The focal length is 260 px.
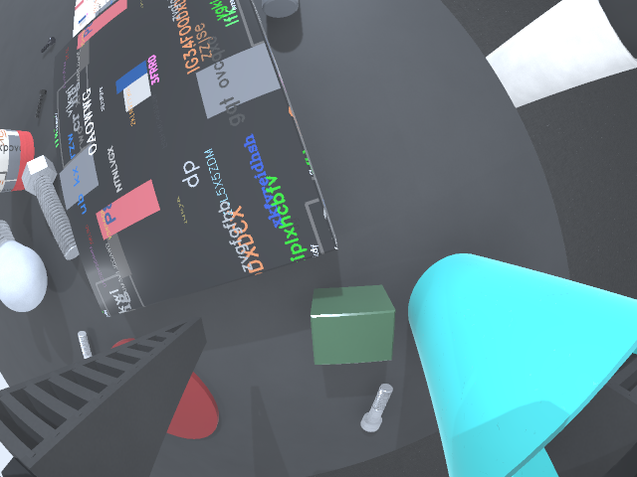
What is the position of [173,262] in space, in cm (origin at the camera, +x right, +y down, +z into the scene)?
(-6.1, 1.0, 9.9)

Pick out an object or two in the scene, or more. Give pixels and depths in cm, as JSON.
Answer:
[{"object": "bolt", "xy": [376, 409], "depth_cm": 13.1}, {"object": "block", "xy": [351, 325], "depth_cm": 9.9}, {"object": "bulb", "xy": [27, 273], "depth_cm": 10.6}, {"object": "box", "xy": [180, 152], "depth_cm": 9.1}, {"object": "cup", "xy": [513, 359], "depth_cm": 4.2}]

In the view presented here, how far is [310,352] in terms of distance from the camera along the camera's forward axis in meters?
0.135

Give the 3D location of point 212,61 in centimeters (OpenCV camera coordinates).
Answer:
(-4.2, -7.1, 8.3)

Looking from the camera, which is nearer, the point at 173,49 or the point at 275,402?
the point at 173,49

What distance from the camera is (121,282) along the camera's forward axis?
10.3cm

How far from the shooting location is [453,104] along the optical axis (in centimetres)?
10.8

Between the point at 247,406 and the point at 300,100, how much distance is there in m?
0.182

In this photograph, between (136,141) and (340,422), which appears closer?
(136,141)

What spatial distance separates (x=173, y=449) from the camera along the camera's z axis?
0.543 feet

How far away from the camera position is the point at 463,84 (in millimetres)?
105

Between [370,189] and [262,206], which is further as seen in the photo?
[370,189]

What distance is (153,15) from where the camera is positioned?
0.077 meters

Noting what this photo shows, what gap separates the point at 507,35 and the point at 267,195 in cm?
142.9

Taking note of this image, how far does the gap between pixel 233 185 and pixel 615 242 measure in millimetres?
2024

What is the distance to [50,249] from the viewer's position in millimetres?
132

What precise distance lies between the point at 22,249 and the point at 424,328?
26.7 centimetres

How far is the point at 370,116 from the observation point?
11.1 centimetres
